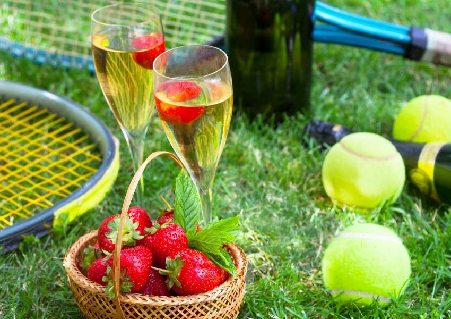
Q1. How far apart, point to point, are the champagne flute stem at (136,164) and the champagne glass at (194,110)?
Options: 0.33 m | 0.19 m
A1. 0.19 m

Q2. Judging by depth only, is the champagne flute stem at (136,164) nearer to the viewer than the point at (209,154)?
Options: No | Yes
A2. No

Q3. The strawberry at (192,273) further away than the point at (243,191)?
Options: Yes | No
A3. No

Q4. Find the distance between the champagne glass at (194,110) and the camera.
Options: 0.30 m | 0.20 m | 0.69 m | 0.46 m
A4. 0.69 m

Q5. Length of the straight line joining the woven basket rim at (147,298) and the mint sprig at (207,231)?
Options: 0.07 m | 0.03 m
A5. 0.07 m

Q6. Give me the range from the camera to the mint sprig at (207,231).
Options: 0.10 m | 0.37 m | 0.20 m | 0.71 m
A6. 0.71 m

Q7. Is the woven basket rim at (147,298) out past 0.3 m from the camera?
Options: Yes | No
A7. Yes

